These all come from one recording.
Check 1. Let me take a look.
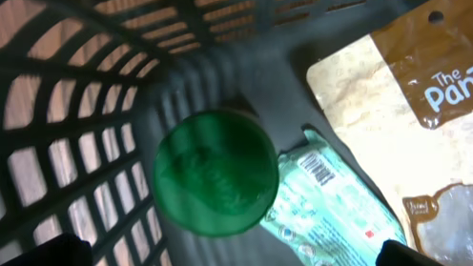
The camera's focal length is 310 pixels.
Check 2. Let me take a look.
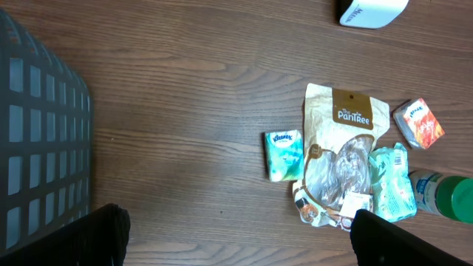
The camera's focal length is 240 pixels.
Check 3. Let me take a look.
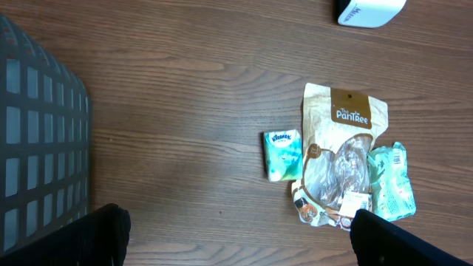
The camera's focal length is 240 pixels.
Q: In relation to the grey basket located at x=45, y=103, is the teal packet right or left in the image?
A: Right.
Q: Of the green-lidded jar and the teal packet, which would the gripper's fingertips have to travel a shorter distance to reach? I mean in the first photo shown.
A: The green-lidded jar.
